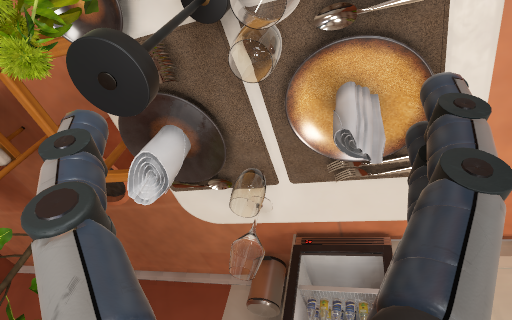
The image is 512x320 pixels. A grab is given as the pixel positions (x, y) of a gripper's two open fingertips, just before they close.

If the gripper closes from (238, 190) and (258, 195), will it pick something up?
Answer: No

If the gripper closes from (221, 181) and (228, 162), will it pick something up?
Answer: No

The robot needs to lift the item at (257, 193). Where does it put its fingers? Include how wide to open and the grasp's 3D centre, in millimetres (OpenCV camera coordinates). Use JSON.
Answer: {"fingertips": [[232, 186], [266, 199]], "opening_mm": 85, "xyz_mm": [-15, 76, 731]}

